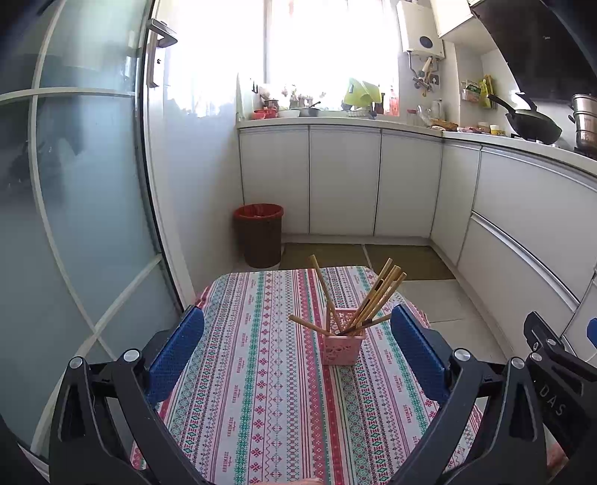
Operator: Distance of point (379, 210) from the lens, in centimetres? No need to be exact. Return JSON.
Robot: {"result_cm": 133}
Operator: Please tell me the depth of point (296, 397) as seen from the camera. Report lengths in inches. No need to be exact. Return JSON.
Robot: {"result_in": 14}
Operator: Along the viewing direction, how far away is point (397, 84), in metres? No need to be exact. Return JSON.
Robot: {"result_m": 1.39}
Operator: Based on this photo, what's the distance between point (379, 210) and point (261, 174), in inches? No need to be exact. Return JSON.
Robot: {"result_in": 29}
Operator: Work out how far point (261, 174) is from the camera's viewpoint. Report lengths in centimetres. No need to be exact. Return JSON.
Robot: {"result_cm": 129}
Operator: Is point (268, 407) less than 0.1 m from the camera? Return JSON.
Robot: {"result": false}
